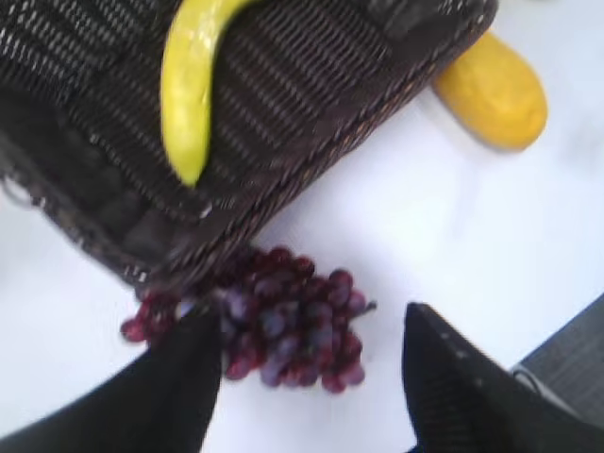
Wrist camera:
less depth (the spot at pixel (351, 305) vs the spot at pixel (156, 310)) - the spot at pixel (156, 310)
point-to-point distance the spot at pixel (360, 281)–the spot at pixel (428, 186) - 9.3cm
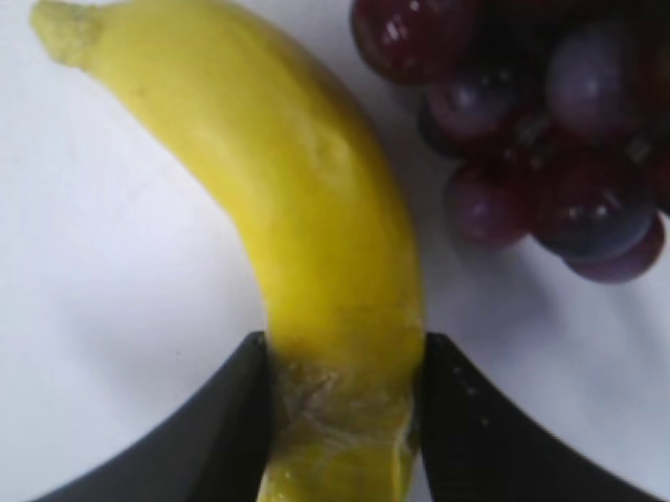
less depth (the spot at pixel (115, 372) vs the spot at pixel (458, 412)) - the spot at pixel (458, 412)
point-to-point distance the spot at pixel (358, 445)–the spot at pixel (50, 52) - 9.7cm
